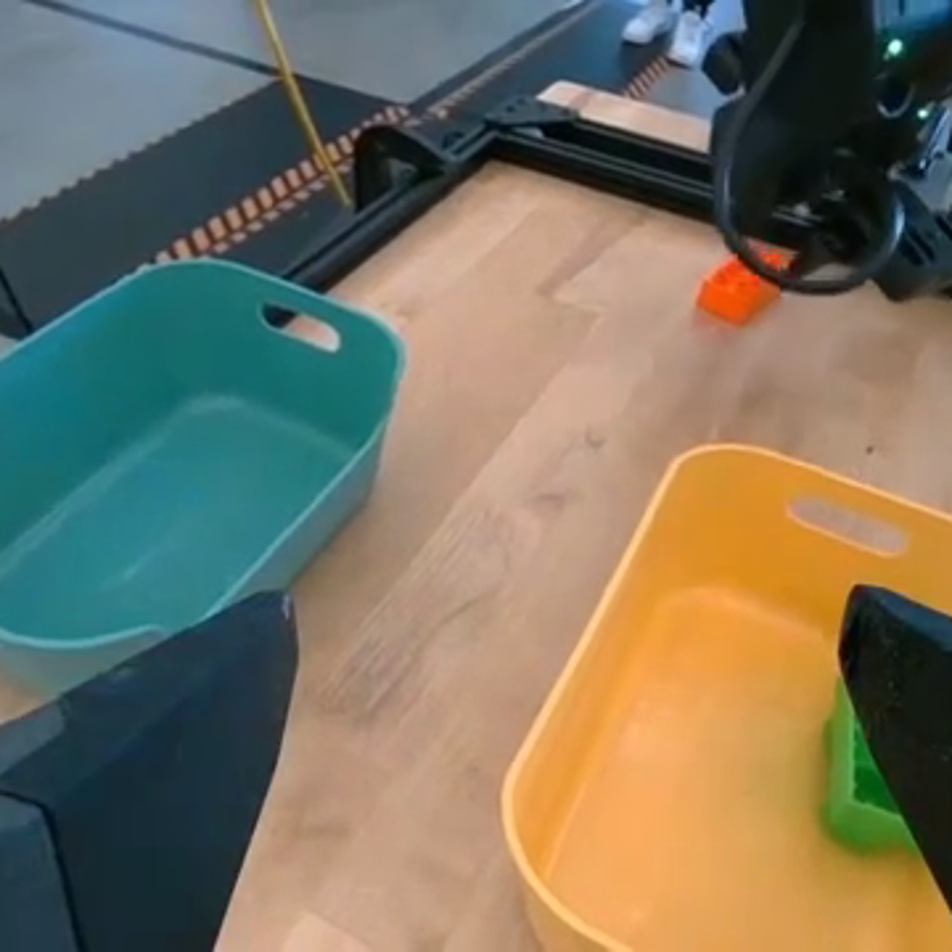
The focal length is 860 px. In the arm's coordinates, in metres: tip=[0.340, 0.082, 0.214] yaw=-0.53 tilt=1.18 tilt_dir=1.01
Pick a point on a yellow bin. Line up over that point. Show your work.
Yellow bin: at (680, 858)
Going straight down, the gripper lands: below the picture
Error right in the picture ≈ 0.075 m
Error up in the picture ≈ 0.066 m
Picture right, in the arm's axes = (cos(yaw), sin(yaw)) = (cos(-0.53), sin(-0.53)) = (0.863, -0.506)
Picture up, in the arm's axes = (-sin(yaw), cos(yaw)) = (0.506, 0.863)
Move = error right × picture right + error up × picture up = 0.075 × (0.863, -0.506) + 0.066 × (0.506, 0.863) = (0.098, 0.019) m
New position = tip + move = (0.340, 0.082) + (0.098, 0.019) = (0.438, 0.101) m
Distance to move = √(0.098² + 0.019²) = 0.100 m
Already lined up (within 0.02 m)? 0.100 ≥ 0.02, so no
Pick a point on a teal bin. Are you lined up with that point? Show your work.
Teal bin: at (117, 487)
Going straight down, the gripper lands: below the picture
Error right in the picture ≈ -0.173 m
Error up in the picture ≈ 0.230 m
Picture right, in the arm's axes = (cos(yaw), sin(yaw)) = (cos(-0.53), sin(-0.53)) = (0.863, -0.506)
Picture up, in the arm's axes = (-sin(yaw), cos(yaw)) = (0.506, 0.863)
Move = error right × picture right + error up × picture up = -0.173 × (0.863, -0.506) + 0.230 × (0.506, 0.863) = (-0.033, 0.286) m
New position = tip + move = (0.340, 0.082) + (-0.033, 0.286) = (0.307, 0.368) m
Distance to move = √((-0.033)² + 0.286²) = 0.288 m
Lined up (within 0.02 m)? 0.288 ≥ 0.02, so no
